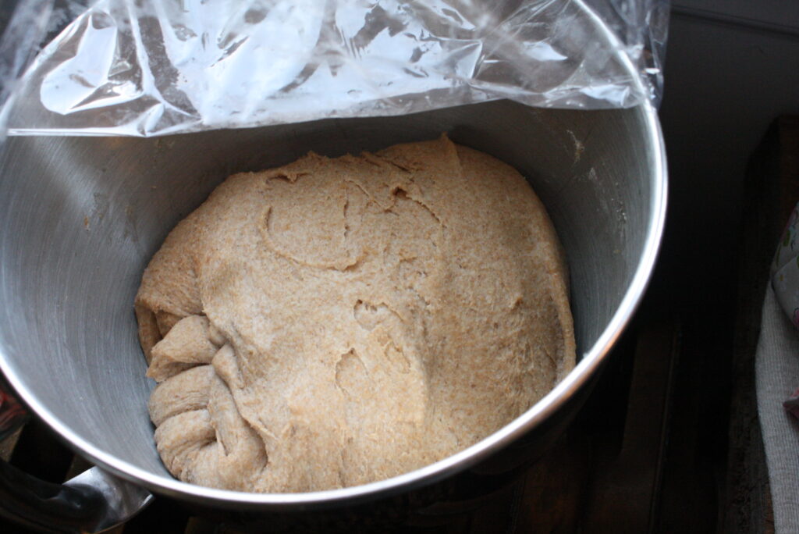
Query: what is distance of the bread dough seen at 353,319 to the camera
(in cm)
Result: around 42.8 centimeters
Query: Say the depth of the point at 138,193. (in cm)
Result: around 45.8 centimeters
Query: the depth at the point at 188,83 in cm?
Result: around 42.0 centimeters
